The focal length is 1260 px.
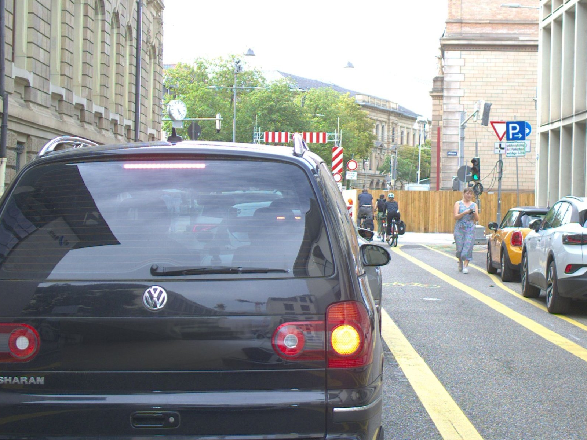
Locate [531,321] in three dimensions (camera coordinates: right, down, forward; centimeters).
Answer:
(303, 128, 1598)

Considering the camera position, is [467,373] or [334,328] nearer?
[334,328]

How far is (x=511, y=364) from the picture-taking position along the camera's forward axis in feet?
38.3

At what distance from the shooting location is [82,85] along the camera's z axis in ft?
112

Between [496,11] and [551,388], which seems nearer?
[551,388]

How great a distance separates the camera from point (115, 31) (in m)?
39.8

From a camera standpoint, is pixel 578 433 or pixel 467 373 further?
pixel 467 373

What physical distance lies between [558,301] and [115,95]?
24868 mm

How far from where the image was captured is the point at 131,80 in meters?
43.1

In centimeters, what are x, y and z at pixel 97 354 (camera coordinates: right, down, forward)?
(-73, 50, 471)

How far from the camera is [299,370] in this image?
4.64 m

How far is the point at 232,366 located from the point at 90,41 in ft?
108

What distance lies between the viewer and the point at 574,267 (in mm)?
16385

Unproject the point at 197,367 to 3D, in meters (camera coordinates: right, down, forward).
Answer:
(-0.36, 0.55, 4.72)

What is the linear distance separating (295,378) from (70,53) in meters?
29.5

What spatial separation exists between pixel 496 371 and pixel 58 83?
70.8 ft

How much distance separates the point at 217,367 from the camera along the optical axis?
4.74m

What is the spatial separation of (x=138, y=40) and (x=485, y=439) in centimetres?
3961

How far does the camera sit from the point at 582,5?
39.7 m

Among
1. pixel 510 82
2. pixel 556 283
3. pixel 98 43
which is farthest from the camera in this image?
pixel 510 82

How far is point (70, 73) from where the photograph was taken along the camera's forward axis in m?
33.2

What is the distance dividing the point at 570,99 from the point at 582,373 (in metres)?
32.6

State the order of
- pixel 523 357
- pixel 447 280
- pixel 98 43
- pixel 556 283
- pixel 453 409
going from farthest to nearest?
1. pixel 98 43
2. pixel 447 280
3. pixel 556 283
4. pixel 523 357
5. pixel 453 409
